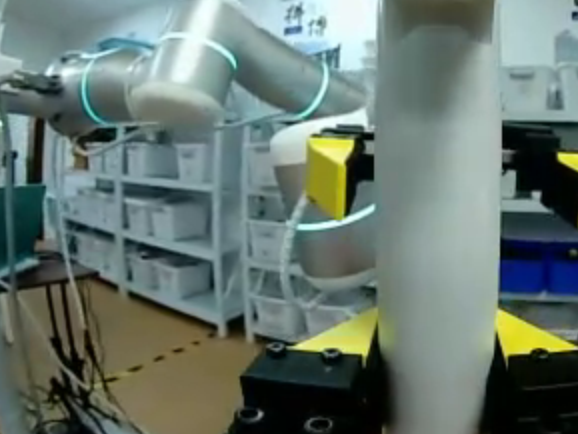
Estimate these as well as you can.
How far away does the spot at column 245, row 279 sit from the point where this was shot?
99.5 in
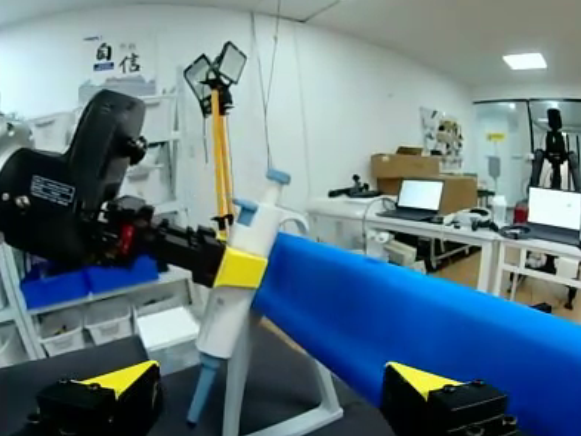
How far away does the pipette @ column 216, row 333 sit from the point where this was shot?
8.4 in
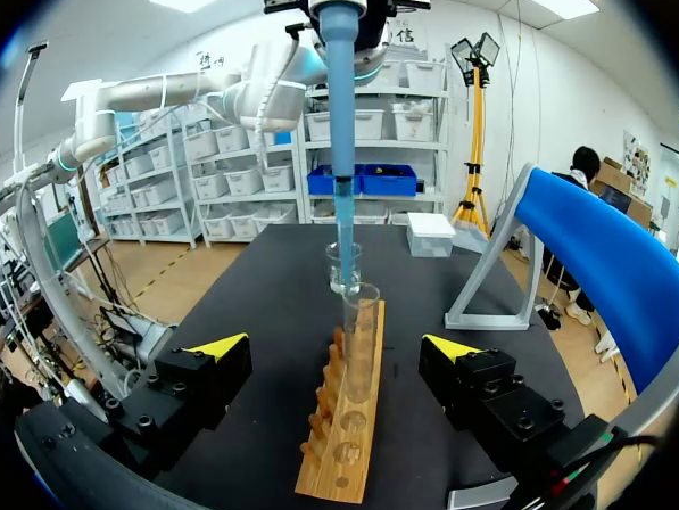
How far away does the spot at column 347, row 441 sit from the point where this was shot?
5.9 in
